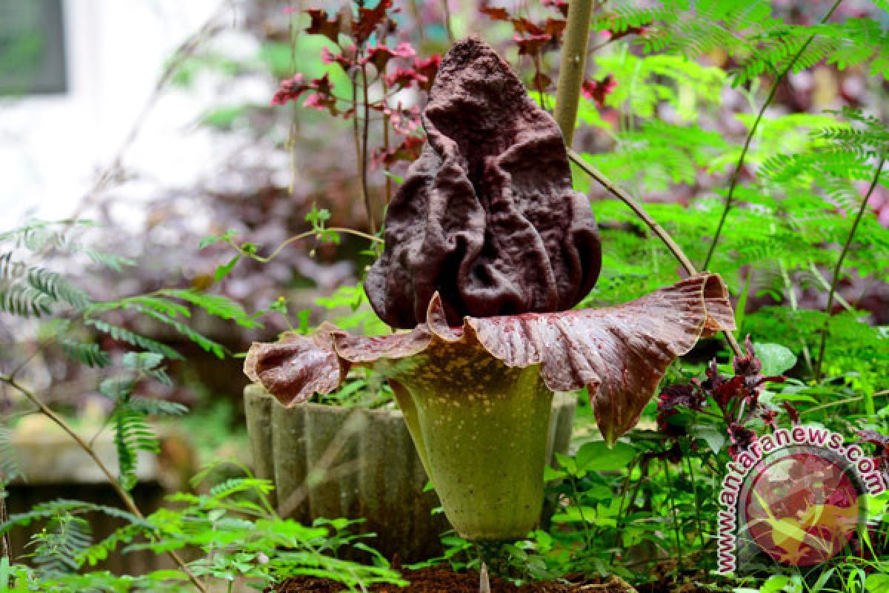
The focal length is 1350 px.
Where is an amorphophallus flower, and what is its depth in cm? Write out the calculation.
Position in the image: (493, 305)
Edge pixels: (493, 52), (493, 536)
Size in the image = 536 - 52 = 484 px
Real size ≈ 41.0 cm
Depth = focal length × real size / size in the image = 1350 × 41.0 / 484 = 114.4 cm
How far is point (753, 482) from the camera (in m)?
1.146
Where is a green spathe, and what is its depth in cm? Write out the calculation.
Position in the image: (504, 388)
Edge pixels: (284, 402), (732, 324)
Size in the image = √((732 - 284)² + (402 - 324)²) = 455 px
Real size ≈ 37.3 cm
Depth = focal length × real size / size in the image = 1350 × 37.3 / 455 = 110.7 cm
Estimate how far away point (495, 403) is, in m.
1.121
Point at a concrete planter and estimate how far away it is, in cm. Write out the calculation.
Position in the image: (358, 468)
Edge pixels: (254, 454), (564, 451)
Size in the image = √((564 - 254)² + (454 - 451)²) = 310 px
Real size ≈ 31.1 cm
Depth = focal length × real size / size in the image = 1350 × 31.1 / 310 = 135.4 cm
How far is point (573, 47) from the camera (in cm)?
132.0
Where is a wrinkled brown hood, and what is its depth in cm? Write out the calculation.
Position in the image: (484, 205)
Edge pixels: (476, 315), (495, 53)
Size in the image = √((495 - 476)² + (315 - 53)²) = 263 px
Real size ≈ 22.8 cm
Depth = focal length × real size / size in the image = 1350 × 22.8 / 263 = 117.0 cm
